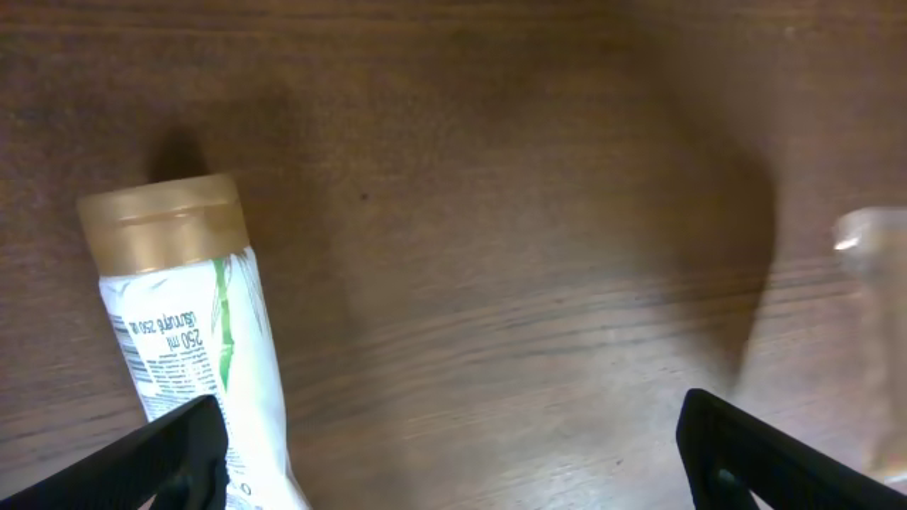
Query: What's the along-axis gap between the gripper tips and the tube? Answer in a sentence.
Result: Ignoring sideways offset, the tube is ahead of the fingertips along the gripper's pointing direction by 48 mm.
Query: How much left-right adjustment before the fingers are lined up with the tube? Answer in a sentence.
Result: To be in line with the tube, the fingertips should slide 83 mm left.
